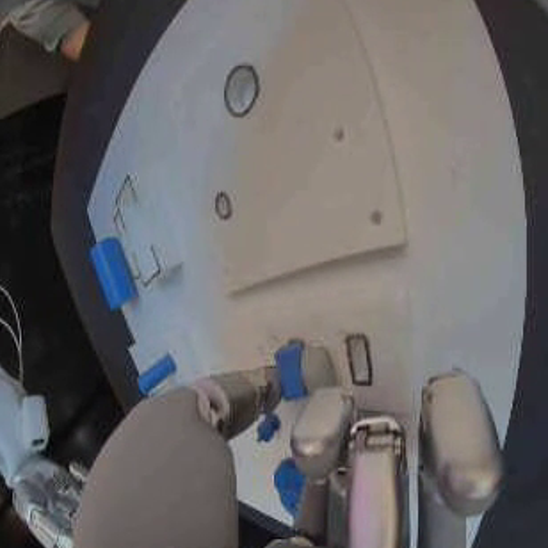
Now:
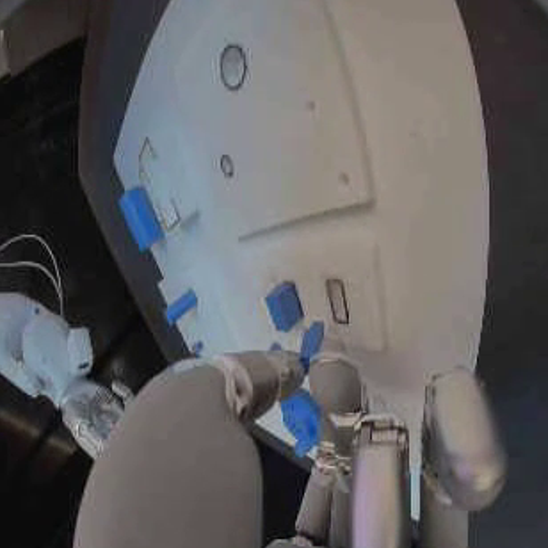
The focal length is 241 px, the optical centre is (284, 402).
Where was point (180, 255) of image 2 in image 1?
[157, 314]
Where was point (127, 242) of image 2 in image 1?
[96, 302]
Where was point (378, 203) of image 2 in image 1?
[409, 247]
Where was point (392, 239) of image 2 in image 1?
[424, 286]
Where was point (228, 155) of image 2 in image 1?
[226, 194]
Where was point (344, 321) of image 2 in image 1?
[366, 382]
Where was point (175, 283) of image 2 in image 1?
[149, 348]
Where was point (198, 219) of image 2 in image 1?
[182, 272]
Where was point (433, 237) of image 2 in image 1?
[468, 282]
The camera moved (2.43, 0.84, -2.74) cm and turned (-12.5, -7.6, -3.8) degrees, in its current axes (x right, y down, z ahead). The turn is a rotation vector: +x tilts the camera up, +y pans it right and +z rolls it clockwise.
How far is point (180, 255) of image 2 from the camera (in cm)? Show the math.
In image 1: (157, 314)
Lens distortion: too large to triangulate
Depth by eye ~ 23.8 cm
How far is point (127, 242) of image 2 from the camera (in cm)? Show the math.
In image 1: (96, 302)
Lens distortion: too large to triangulate
Depth by eye ~ 34.8 cm
